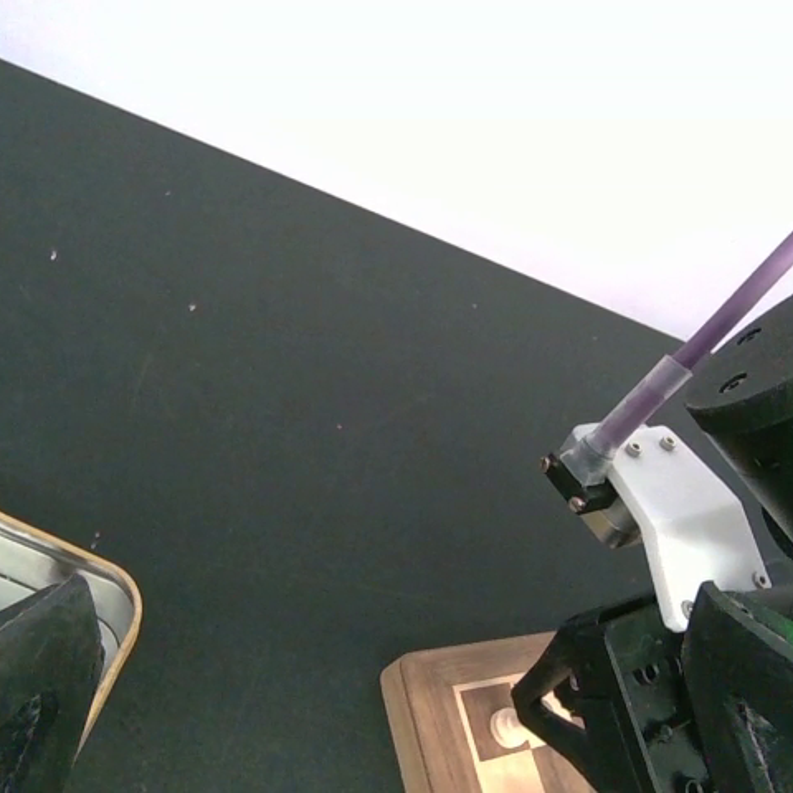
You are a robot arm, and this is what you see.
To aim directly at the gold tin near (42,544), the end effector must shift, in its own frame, down.
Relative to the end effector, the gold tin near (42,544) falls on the left.
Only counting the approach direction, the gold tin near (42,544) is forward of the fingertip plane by 12.1 cm.
